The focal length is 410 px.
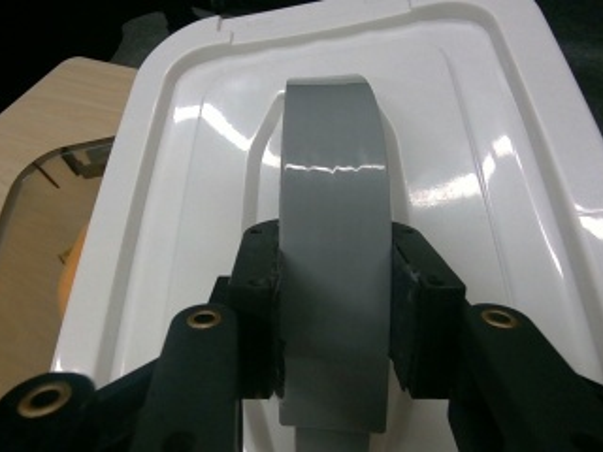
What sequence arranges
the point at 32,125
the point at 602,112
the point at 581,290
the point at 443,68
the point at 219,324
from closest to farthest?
the point at 219,324, the point at 581,290, the point at 443,68, the point at 32,125, the point at 602,112

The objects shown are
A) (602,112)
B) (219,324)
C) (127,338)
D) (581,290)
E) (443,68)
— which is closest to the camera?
(219,324)

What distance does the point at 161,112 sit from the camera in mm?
187

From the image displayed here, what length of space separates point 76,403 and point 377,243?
5.6 cm

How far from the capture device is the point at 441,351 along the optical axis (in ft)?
0.23

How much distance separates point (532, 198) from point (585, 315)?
0.122 ft

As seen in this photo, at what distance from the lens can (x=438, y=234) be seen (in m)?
0.12

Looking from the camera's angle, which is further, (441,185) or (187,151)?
(187,151)

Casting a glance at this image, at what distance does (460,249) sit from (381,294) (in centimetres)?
4.6

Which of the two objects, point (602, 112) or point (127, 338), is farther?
point (602, 112)

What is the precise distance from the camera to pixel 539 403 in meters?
0.05

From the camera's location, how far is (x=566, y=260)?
0.337ft

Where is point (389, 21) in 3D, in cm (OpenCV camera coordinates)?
(3.9, -9.1, 18.3)

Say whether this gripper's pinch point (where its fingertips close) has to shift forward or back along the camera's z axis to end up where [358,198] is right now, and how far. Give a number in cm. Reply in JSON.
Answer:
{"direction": "back", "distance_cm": 3.0}

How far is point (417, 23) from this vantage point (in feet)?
0.60

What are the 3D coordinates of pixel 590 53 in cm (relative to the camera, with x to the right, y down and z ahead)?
(98.5, -58.8, 140.5)

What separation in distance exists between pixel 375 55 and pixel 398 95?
1.02 inches

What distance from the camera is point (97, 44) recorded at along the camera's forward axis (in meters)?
1.41

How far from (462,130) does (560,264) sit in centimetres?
6.3

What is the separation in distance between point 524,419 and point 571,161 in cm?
9.5

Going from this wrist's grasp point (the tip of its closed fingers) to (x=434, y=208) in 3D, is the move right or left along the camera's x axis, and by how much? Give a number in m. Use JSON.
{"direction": "right", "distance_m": 0.035}

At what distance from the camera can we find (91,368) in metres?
0.12

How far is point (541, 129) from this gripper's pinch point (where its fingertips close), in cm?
7.8

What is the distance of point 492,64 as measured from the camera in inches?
6.41

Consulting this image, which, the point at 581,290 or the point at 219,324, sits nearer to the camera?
the point at 219,324

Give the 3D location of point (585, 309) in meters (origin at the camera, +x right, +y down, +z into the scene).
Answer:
(0.065, 0.019, 0.095)

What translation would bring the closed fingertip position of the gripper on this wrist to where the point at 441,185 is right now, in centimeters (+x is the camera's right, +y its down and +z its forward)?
(3.9, -2.0, 2.2)
